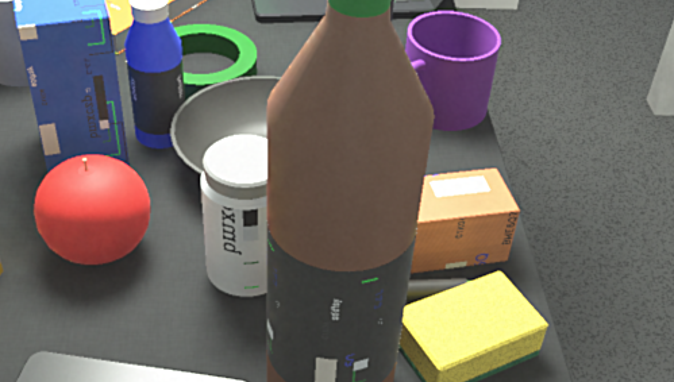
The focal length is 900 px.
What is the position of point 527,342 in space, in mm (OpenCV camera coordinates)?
(135, 107, 630)

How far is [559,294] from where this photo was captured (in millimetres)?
1795

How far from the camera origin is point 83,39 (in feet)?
2.175

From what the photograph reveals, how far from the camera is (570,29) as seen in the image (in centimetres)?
260.6

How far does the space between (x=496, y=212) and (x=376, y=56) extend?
286 millimetres

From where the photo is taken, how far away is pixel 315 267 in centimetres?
49.3

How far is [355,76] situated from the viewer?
0.432 metres

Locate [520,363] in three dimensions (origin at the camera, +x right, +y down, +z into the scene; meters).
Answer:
(0.133, 0.126, 0.645)

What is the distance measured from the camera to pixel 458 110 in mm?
841

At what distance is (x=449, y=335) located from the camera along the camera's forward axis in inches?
24.30

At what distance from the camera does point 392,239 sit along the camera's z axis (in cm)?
48.7

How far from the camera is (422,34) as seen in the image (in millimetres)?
873

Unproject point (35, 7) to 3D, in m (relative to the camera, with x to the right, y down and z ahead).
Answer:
(-0.218, -0.133, 0.662)
